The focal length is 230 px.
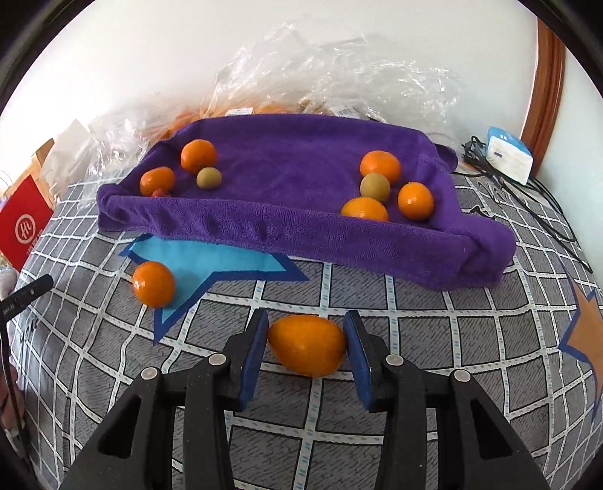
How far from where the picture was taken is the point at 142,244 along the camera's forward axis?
17.4 centimetres

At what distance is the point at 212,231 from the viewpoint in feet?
0.534

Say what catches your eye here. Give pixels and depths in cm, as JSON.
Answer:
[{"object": "grey checked bedspread", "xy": [433, 339], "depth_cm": 11.9}, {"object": "purple towel", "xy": [302, 226], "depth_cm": 14.2}]

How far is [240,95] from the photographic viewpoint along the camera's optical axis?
1.057ft

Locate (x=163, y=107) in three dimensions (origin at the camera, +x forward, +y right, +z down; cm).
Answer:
(31.2, -27.2, -28.6)

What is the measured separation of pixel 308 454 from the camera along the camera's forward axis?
83 mm

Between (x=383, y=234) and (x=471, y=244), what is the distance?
0.061 m

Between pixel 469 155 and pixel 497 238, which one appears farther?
pixel 469 155

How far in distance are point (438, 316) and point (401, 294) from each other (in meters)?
0.029

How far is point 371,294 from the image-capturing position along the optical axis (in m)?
0.143

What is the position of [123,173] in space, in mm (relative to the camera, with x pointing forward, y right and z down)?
(258, -279, -127)

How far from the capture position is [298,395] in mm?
104

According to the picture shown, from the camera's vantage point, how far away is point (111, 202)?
166 millimetres

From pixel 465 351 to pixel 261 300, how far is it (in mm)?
136

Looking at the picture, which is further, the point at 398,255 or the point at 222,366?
the point at 398,255

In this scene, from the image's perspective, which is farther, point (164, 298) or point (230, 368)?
point (164, 298)

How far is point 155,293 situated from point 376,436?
0.504 feet

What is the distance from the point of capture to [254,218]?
0.146 meters
